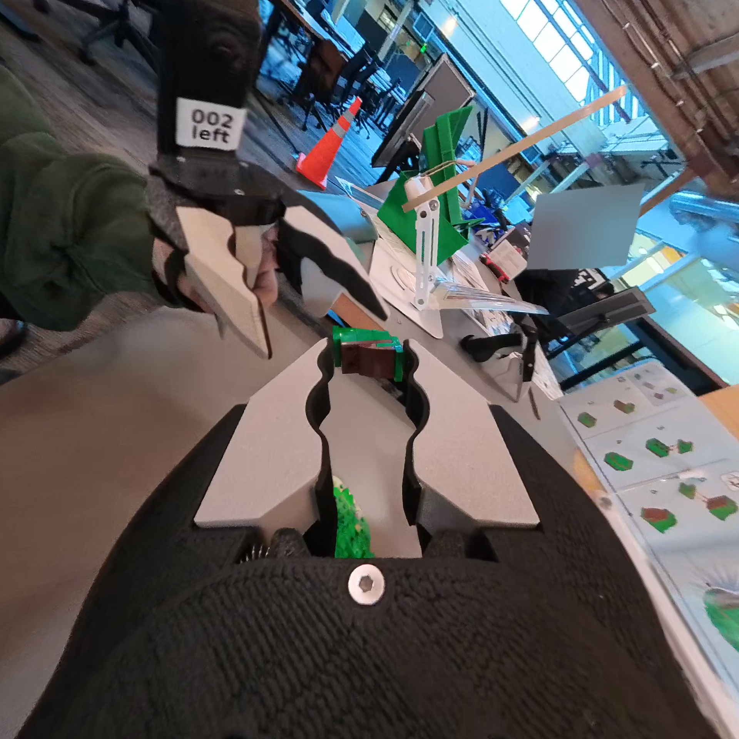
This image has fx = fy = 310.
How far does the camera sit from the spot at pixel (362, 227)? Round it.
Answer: 56 centimeters
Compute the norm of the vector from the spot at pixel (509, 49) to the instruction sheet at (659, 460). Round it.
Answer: 726 centimeters
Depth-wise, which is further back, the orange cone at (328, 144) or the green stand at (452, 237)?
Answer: The orange cone
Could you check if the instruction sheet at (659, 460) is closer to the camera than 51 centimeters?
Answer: Yep
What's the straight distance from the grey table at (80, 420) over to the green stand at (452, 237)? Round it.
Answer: 69 centimeters
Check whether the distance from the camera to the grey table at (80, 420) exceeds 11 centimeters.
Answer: Yep
